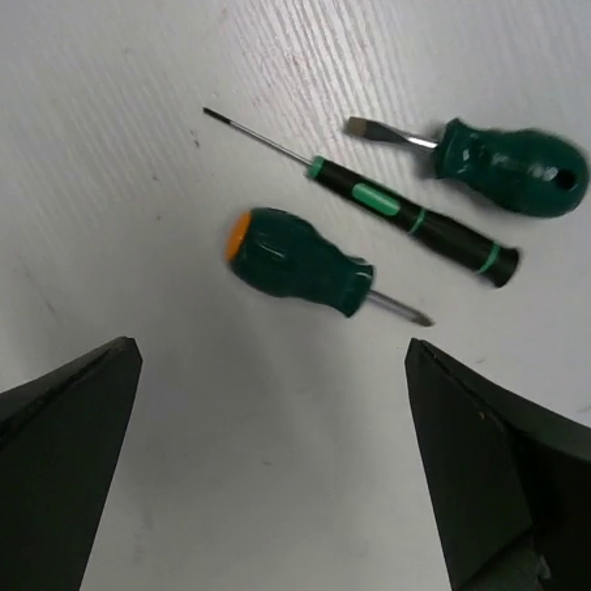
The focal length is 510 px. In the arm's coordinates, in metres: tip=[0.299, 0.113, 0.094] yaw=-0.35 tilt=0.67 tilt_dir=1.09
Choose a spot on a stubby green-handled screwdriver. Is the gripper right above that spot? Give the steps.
Stubby green-handled screwdriver: pixel (275, 252)
Going straight down, the gripper lands at: (259, 290)
Offset right in the image ≈ 0.006 m
Offset up in the image ≈ 0.021 m
Image right, in the arm's axes = (cos(yaw), sin(yaw)) = (cos(-0.35), sin(-0.35)) = (0.939, -0.343)
Image up, in the arm's axes = (-sin(yaw), cos(yaw)) = (0.343, 0.939)
Move = offset right · image right + offset up · image up = 0.006 · (0.939, -0.343) + 0.021 · (0.343, 0.939) = (0.013, 0.018) m
New position = tip + move = (0.299, 0.113) + (0.013, 0.018) = (0.312, 0.131) m
Length of the move = √(0.013² + 0.018²) = 0.022 m
Lined up (within 0.02 m)? 0.022 ≥ 0.02, so no
